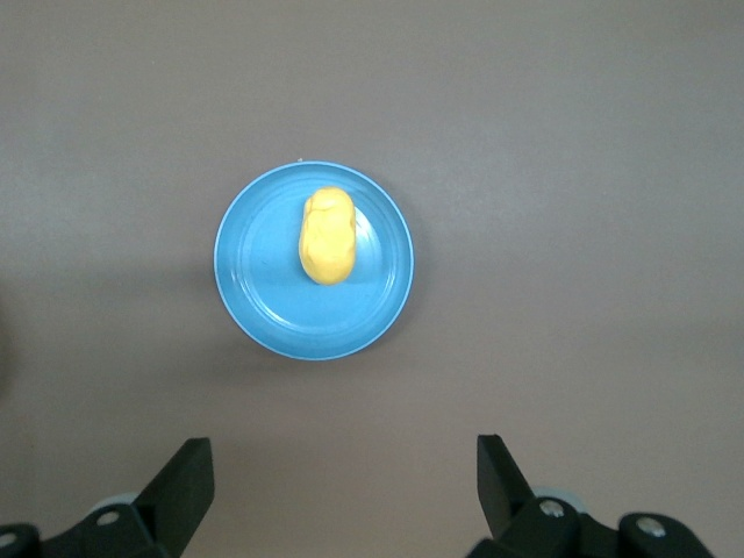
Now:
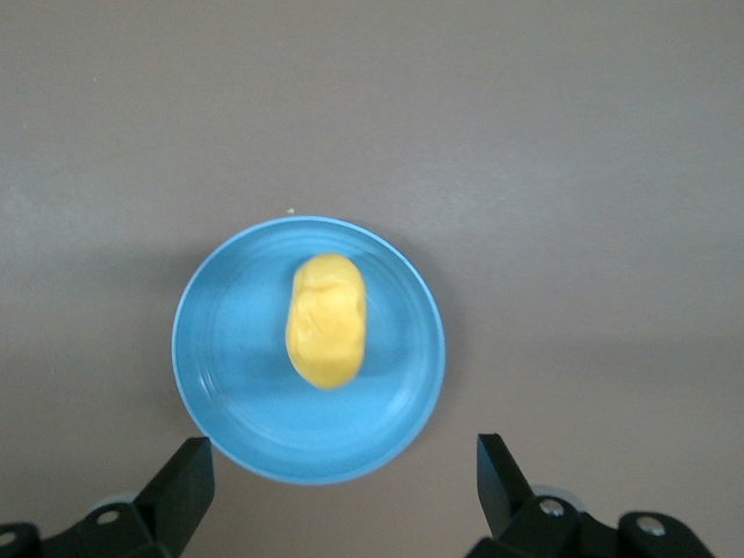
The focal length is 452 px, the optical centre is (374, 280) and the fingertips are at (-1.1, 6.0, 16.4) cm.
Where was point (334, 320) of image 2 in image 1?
[333, 231]
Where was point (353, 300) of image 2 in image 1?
[347, 218]
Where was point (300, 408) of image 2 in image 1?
[304, 300]
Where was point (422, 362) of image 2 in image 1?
[397, 271]
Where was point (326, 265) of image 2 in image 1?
[328, 193]
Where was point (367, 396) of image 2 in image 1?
[356, 297]
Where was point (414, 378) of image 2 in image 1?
[390, 283]
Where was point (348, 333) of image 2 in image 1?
[343, 241]
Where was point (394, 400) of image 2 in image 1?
[376, 300]
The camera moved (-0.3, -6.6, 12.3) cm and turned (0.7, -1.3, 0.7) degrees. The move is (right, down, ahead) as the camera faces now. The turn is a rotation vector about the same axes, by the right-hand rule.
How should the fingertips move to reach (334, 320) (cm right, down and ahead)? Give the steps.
Same point in image 1: (333, 231)
Lens distortion: small
Without the rotation = (333, 231) rotated by (-0.7, 1.3, -0.7) degrees = (343, 237)
Shift in y = 237 − 320 = -83 px
Pixels from centre = 237 − 280 = -43 px
Depth = (focal length × move down − pixels from centre × move ahead) / shift = (452 × (-6.6) − (-43) × 12.3) / (-83) = (-2983.2 − (-528.9)) / (-83) = -2454.3 / (-83) = 29.6 cm
Right of the camera = (x − centre x) × depth / focal length = (334 − 374) × 29.6 / 452 = -2.6 cm
Down from the camera = (y − centre y) × depth / focal length = (320 − 280) × 29.6 / 452 = 2.6 cm
From the fingertips = (right, down, depth) − fingertips = (-2.6, 2.6, 29.6) − (-1.1, 6.0, 16.4) = (-1.5, -3.4, 13.2) cm
Between the fingers? no
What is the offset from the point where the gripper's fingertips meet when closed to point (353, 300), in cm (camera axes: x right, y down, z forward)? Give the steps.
Same point in image 1: (347, 218)
Lens distortion: small
Without the rotation = (347, 218) rotated by (-0.7, 1.3, -0.7) degrees = (357, 224)
Shift in y = 224 − 300 = -76 px
Pixels from centre = 224 − 280 = -56 px
Depth = (focal length × move down − pixels from centre × move ahead) / shift = (452 × (-6.6) − (-56) × 12.3) / (-76) = (-2983.2 − (-688.8)) / (-76) = -2294.4 / (-76) = 30.2 cm
Right of the camera = (x − centre x) × depth / focal length = (353 − 374) × 30.2 / 452 = -1.4 cm
Down from the camera = (y − centre y) × depth / focal length = (300 − 280) × 30.2 / 452 = 1.3 cm
From the fingertips = (right, down, depth) − fingertips = (-1.4, 1.3, 30.2) − (-1.1, 6.0, 16.4) = (-0.3, -4.7, 13.8) cm
Between the fingers? no
